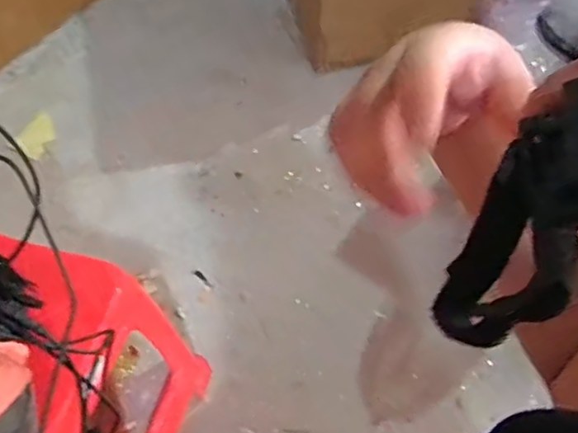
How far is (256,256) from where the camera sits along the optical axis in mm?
1371

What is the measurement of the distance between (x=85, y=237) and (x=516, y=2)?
1226mm

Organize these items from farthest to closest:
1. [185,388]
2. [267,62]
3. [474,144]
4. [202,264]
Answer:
[267,62], [202,264], [185,388], [474,144]

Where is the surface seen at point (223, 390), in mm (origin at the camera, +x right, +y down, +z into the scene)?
(-132, 348, 1221)

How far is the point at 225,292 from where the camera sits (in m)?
1.34

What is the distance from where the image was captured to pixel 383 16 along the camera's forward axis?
1.41m

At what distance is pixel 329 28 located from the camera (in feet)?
4.98

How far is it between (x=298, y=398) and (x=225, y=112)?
0.80 meters

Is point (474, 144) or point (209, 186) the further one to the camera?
point (209, 186)

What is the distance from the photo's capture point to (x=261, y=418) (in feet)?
3.92

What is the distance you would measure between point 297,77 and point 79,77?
601mm

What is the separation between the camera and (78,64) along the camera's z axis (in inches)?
65.12

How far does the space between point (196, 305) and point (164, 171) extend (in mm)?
339

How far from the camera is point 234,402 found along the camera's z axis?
121.3 centimetres

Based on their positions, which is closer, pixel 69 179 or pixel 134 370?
pixel 134 370

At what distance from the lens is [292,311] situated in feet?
4.27

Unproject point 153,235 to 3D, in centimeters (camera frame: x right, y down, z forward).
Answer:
(-31.6, 4.3, 139.9)

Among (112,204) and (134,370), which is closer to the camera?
(134,370)

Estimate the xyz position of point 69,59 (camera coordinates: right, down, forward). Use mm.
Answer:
(-619, -442, 1675)

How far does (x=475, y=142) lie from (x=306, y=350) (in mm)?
983

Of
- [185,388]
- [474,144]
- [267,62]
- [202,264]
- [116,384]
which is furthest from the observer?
[267,62]

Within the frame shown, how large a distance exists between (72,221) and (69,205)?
48 mm

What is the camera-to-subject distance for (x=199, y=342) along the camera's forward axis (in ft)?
4.19
